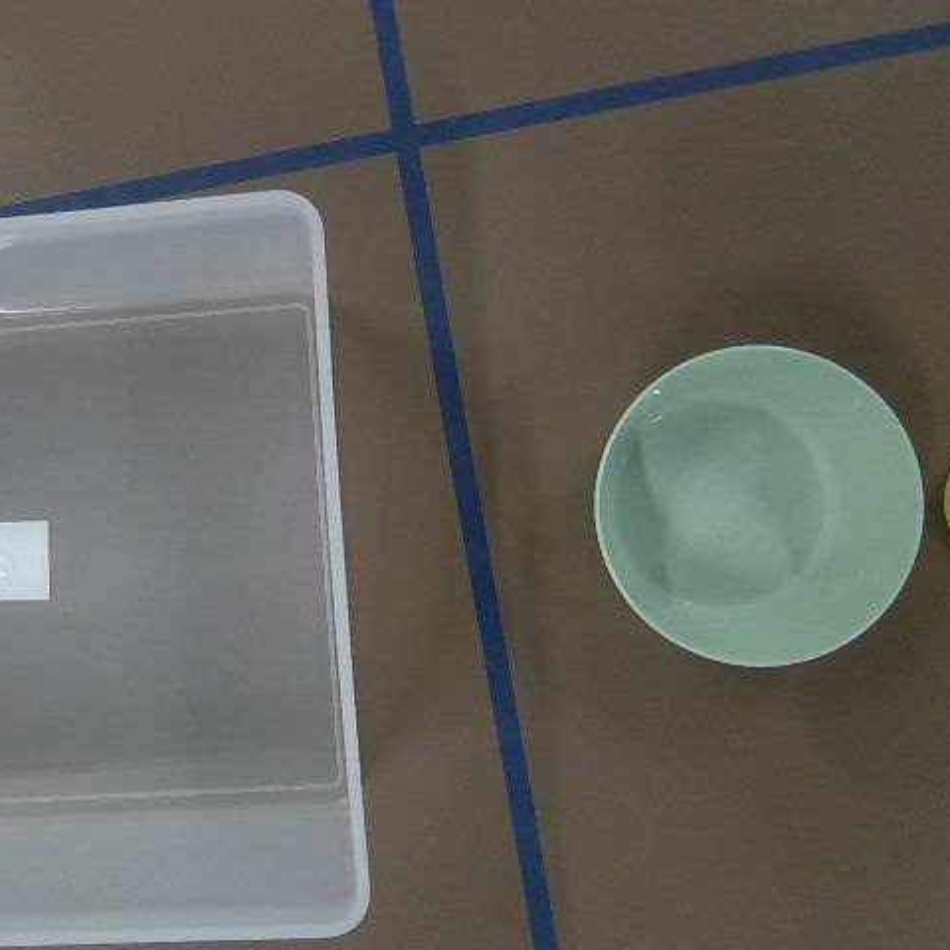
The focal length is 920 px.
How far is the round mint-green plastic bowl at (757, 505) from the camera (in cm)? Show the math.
Actual size ≈ 12.1 cm
Edges: (759, 345), (759, 667)
Apparent size = 667 - 345 = 322 px
Distance from the camera = focal length × actual size / apparent size = 920 × 12.1 / 322 = 34.6 cm
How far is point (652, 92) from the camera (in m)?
0.39
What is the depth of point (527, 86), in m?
0.39
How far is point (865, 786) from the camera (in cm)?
37.6
